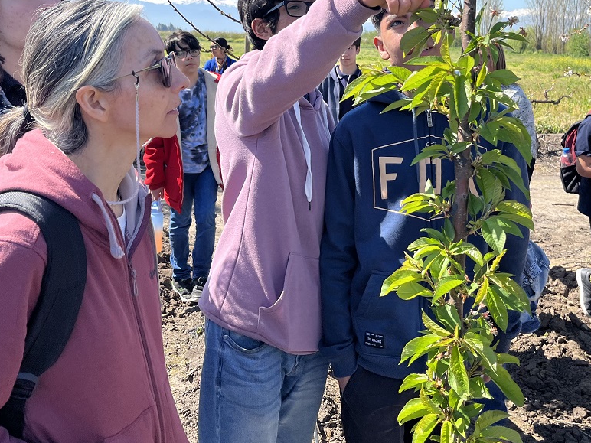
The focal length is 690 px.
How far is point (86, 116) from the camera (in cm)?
123.2
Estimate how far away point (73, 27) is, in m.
1.221
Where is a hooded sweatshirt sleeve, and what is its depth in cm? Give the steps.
Location: (337, 261)
Opposite edges: (337, 376), (340, 128)
Size in the image = √((340 - 337)² + (376 - 128)²) = 248 px
Physical size ≈ 54.5 cm
Depth = focal length × physical size / size in the image = 690 × 54.5 / 248 = 151.6 cm
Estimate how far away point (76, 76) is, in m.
1.201
